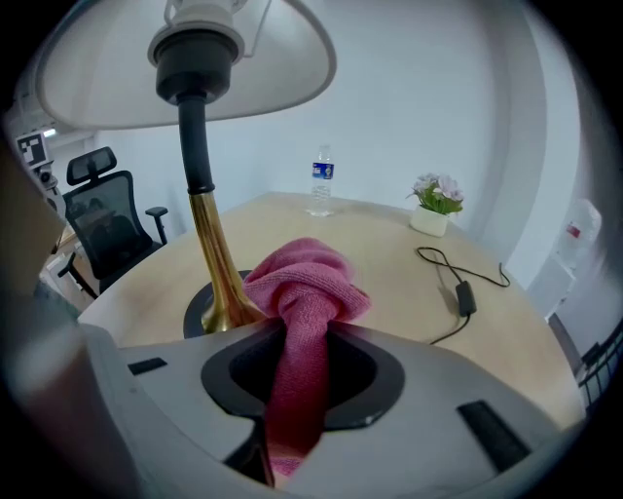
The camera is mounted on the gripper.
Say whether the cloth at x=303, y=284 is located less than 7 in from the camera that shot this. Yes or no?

Yes

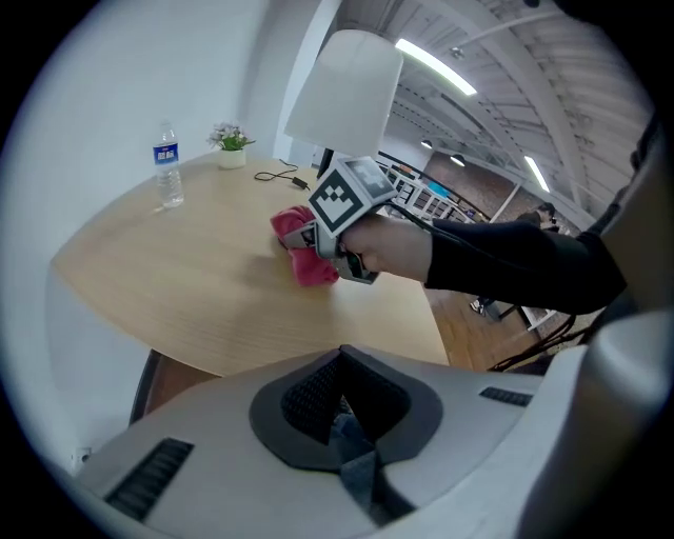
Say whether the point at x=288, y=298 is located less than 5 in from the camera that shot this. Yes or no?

No

